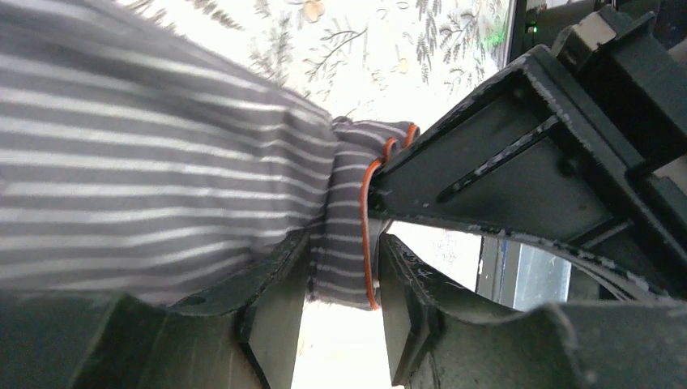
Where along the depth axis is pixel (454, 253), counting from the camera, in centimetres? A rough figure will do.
Estimated at 29 centimetres.

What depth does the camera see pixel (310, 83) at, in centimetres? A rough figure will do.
Roughly 16 centimetres from the viewpoint.

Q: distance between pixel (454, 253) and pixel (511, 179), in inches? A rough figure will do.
Estimated: 7 inches.

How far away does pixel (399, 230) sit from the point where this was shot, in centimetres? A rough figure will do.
It's roughly 22 centimetres from the lens.

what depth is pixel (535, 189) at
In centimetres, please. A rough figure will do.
12 centimetres, roughly.

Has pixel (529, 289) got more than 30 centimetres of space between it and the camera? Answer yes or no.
Yes.

